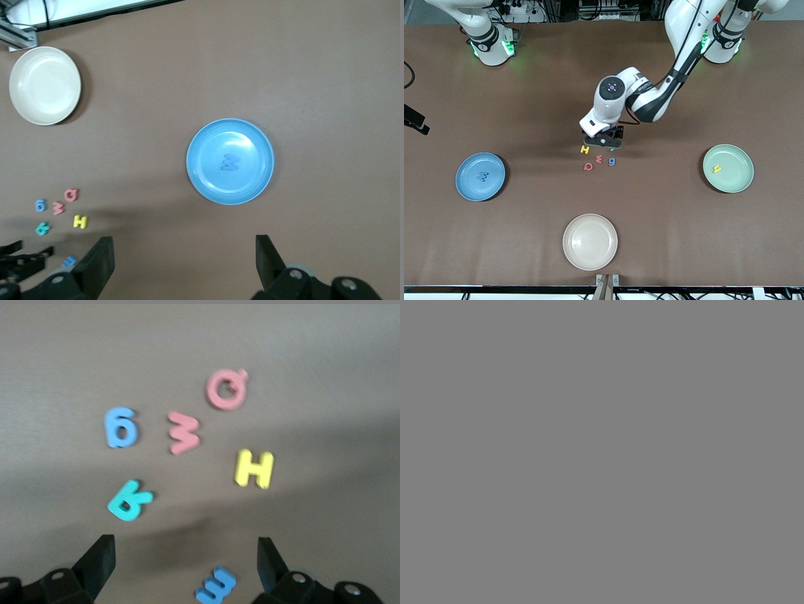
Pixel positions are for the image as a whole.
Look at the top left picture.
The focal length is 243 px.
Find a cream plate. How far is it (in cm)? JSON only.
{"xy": [45, 86], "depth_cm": 62.9}
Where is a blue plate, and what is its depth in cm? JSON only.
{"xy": [249, 181], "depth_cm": 56.0}
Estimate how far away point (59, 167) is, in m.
0.639
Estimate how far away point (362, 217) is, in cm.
53.6
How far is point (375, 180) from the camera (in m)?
0.529
